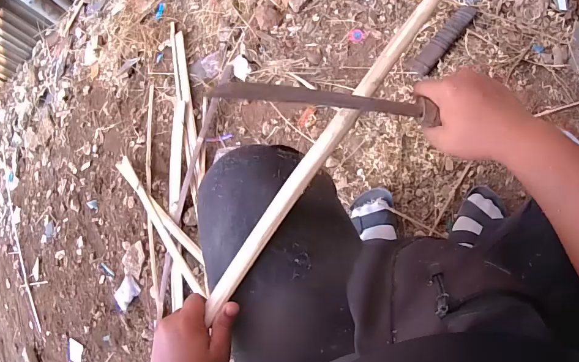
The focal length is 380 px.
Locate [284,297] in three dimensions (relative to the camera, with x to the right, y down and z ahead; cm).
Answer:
(-0.8, 12.5, 39.5)

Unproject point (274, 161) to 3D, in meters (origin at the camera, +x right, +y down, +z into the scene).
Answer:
(-0.017, -0.022, 0.425)

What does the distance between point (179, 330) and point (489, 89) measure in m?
0.399

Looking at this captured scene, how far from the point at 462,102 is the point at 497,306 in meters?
0.193

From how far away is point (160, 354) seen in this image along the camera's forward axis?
36.7cm

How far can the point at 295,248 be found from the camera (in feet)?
1.316

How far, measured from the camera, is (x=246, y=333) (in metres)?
0.421

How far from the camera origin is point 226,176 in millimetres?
429

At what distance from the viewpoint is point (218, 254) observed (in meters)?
0.419

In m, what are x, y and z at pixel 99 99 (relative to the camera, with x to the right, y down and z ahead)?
(-0.661, -0.276, 1.153)

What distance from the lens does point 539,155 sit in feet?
0.899

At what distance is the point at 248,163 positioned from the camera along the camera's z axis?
42.5 centimetres

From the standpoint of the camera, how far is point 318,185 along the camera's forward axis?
432 millimetres

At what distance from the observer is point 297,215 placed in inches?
16.17
